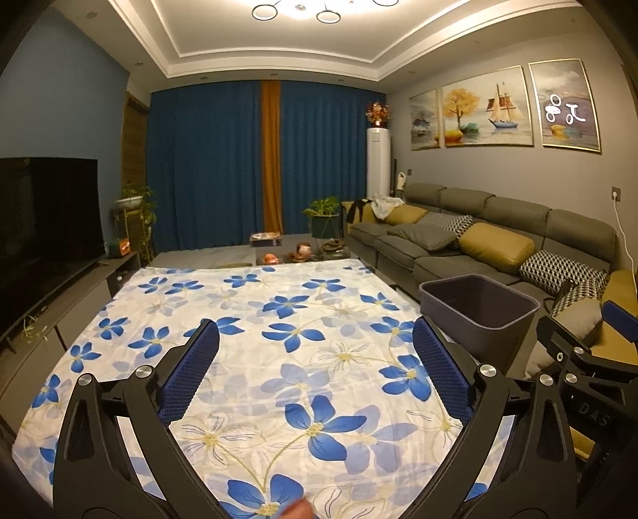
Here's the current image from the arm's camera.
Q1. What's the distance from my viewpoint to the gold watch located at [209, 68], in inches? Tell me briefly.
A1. I can't answer that: there isn't a gold watch in the photo.

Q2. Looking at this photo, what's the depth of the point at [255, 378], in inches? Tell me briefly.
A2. The camera is 12.6 in from the point at [255, 378].

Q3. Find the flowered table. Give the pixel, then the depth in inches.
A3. [255, 315], 19.4 in

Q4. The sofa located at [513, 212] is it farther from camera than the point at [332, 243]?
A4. Yes

